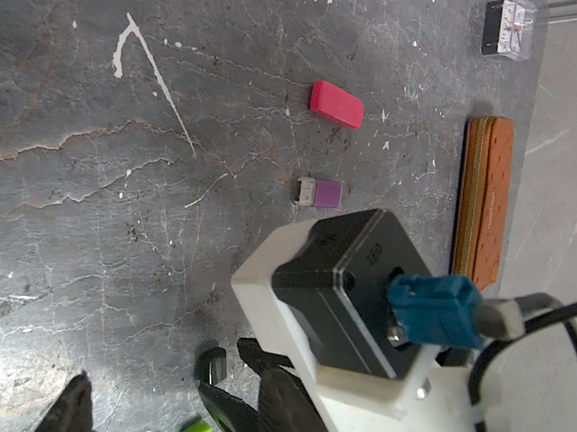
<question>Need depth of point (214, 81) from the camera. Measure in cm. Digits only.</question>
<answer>19.2</answer>
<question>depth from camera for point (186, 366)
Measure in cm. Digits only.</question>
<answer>20.9</answer>
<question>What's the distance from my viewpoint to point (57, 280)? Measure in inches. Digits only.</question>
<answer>5.6</answer>
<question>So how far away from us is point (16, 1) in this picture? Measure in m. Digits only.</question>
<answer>0.111</answer>
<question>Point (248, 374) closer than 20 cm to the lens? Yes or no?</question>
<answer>no</answer>
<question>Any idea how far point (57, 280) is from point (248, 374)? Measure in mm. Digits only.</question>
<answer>144</answer>
